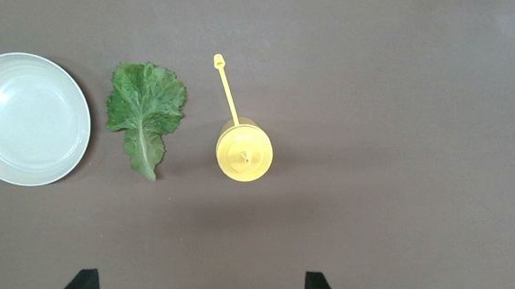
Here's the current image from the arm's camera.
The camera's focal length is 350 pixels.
In a list sorted by decreasing x-coordinate, would an object exactly at the image centre come before or after the green lettuce leaf at pixel (145, 112)?
a) before
b) after
Answer: a
With x increasing to the right across the image, is the x-coordinate of the yellow squeeze bottle at pixel (244, 150) greater than that of the green lettuce leaf at pixel (145, 112)?
a) no
b) yes
Answer: b
